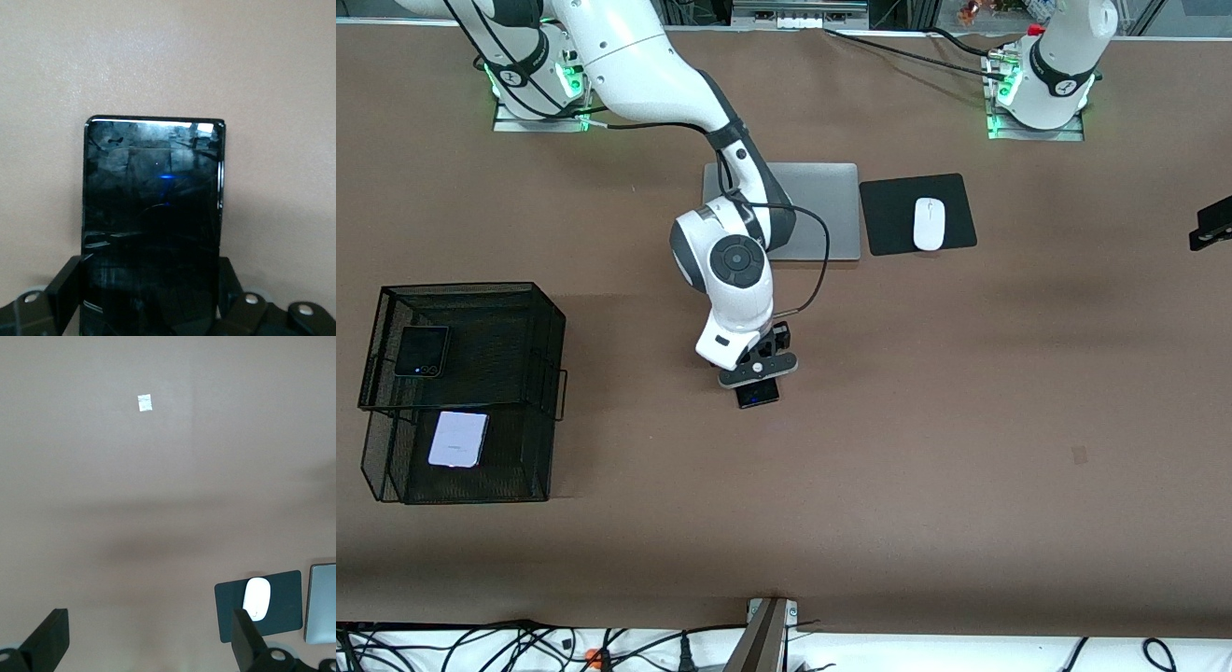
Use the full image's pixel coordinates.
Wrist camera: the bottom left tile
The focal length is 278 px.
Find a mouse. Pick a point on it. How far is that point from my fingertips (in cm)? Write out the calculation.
Where the fingertips would meet: pixel (150, 615), depth ≈ 16.4 cm
Mouse: pixel (257, 597), depth ≈ 63.6 cm
Ahead = object depth - fingertip depth = 63.6 - 16.4 = 47.2 cm
Right of the fingertips ≈ 21.7 cm
Down from the fingertips ≈ 13.7 cm
Distance = √(ahead² + right² + down²) = √(47.2² + 21.7² + 13.7²) = 53.7 cm
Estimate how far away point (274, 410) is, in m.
0.56
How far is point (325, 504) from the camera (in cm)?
60.9
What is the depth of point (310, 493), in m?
0.60
